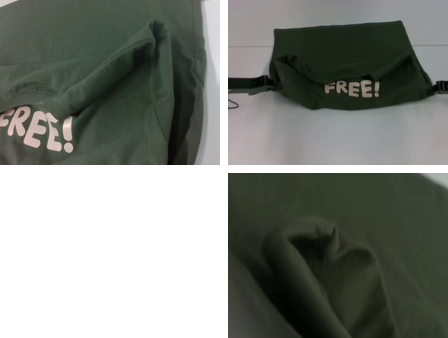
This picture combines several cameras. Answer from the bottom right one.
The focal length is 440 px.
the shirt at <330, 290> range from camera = 32 cm
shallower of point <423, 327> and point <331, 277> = Point <331, 277>
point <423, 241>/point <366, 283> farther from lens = Point <423, 241>
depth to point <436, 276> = 45 cm
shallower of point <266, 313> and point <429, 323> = Point <266, 313>
